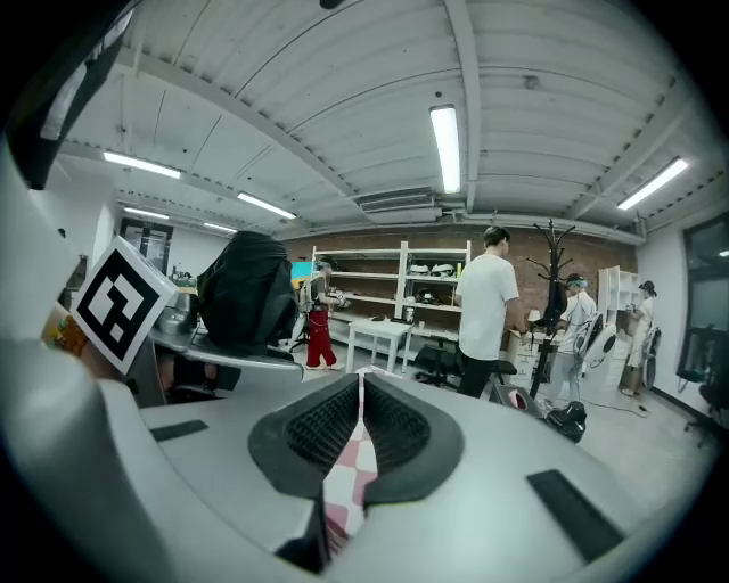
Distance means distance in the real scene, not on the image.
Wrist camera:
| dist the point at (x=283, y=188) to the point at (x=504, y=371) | 4.469 metres |
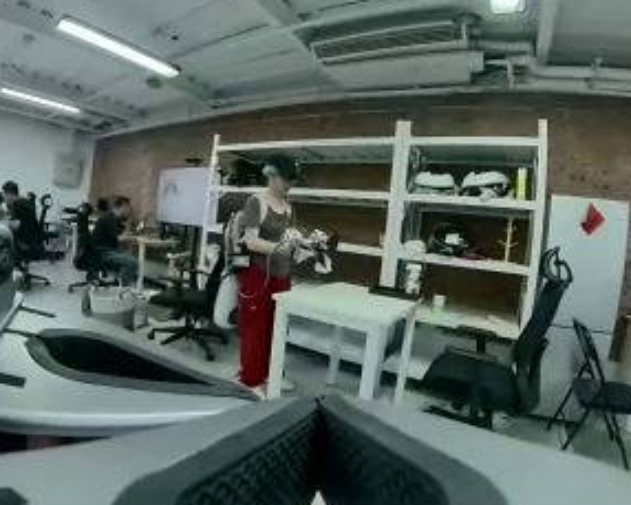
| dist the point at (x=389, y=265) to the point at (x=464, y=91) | 1.742 metres |
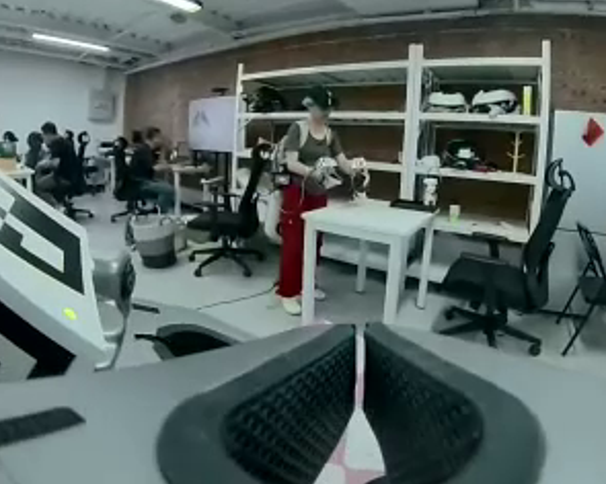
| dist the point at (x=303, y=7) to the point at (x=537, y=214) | 3.467 metres |
